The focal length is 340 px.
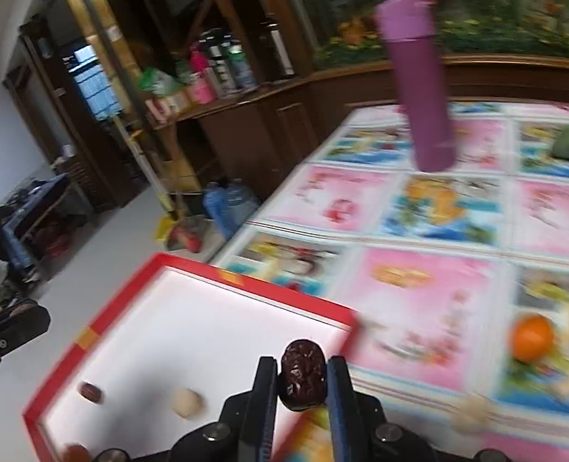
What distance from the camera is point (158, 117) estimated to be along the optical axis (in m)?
1.893

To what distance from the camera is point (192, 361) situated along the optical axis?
0.918 feet

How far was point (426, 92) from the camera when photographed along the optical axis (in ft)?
1.153

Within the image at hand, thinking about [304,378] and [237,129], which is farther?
[237,129]

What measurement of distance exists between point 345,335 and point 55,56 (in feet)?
13.156

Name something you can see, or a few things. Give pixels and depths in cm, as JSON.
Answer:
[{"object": "dark red date", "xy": [302, 375], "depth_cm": 11.2}, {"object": "purple bottle", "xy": [420, 89], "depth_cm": 35.2}, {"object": "brown fruit", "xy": [77, 457], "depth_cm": 20.1}, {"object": "small date", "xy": [90, 392], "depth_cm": 27.0}, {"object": "pale round fruit", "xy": [187, 403], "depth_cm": 22.8}]

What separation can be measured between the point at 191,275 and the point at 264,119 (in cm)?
124.3

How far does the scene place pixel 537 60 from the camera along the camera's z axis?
0.815 m

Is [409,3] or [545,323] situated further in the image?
[409,3]

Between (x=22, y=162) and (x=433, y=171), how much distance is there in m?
5.233

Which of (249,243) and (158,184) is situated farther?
(158,184)

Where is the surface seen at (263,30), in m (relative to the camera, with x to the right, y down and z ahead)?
(-0.110, -0.980, 1.460)

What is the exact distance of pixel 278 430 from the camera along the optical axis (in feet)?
0.681

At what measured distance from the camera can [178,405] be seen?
228 mm

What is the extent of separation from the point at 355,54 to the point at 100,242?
280.3 centimetres

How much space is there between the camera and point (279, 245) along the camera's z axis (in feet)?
1.268

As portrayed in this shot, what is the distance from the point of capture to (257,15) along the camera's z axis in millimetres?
1427

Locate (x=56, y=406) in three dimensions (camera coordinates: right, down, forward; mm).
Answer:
(-261, 183, 283)
